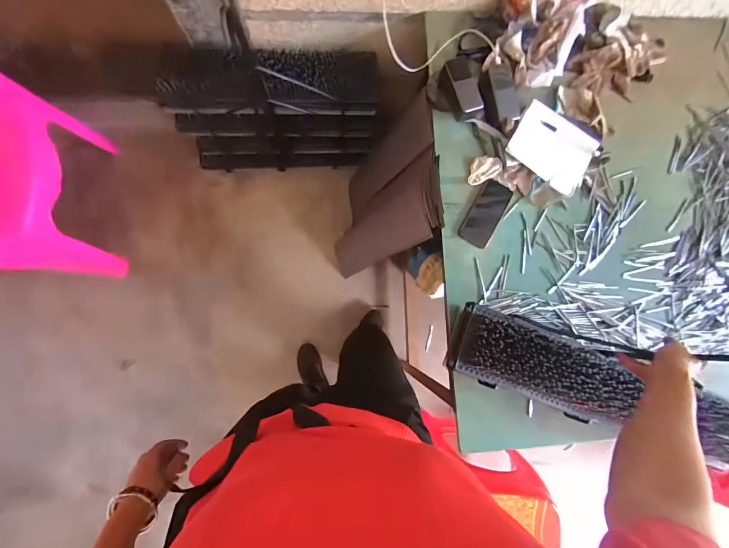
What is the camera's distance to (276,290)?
51.96 inches

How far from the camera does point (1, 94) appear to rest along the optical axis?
3.020 feet

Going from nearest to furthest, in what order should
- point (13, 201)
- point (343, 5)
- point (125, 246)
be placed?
point (343, 5) → point (13, 201) → point (125, 246)

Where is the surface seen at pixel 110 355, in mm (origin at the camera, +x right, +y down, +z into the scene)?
(-980, 313, 1282)

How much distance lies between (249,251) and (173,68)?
2.101 feet

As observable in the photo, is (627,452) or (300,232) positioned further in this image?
(300,232)

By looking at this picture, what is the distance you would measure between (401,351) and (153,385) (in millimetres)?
955

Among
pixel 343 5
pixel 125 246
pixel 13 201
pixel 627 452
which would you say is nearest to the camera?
pixel 627 452

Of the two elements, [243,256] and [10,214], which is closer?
[10,214]

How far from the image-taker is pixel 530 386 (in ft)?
2.137

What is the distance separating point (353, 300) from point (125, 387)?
3.046 ft

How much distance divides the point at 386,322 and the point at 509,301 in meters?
0.664

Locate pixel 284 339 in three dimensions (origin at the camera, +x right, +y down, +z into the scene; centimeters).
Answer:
(-31.7, 25.7, 130.7)

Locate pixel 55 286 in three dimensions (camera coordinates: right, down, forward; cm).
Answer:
(-122.7, 5.0, 131.9)

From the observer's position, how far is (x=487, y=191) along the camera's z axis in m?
0.804

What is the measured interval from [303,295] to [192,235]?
0.484 meters

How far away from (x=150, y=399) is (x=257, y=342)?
0.438m

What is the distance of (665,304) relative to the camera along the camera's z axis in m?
0.827

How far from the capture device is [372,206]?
121.3 cm

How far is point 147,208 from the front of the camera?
1250 mm

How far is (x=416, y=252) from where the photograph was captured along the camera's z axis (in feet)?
3.277

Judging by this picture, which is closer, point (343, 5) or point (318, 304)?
point (343, 5)

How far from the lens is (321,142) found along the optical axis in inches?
46.78
